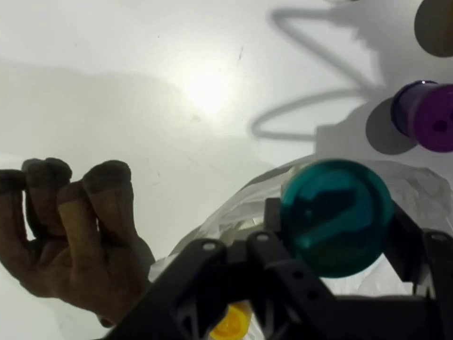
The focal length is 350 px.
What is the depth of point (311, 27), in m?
0.266
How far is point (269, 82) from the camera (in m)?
0.282
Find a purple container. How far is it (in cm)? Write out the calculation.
Pixel: (436, 109)
Edge pixels: (432, 150), (441, 84)
Apparent span = sqrt((441 - 432)^2 + (150 - 84)^2) = 67 px
True span ≈ 4.3 cm
Distance = focal length * true span / apparent span = 350 * 4.3 / 67 = 22.5 cm
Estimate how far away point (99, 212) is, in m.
0.301
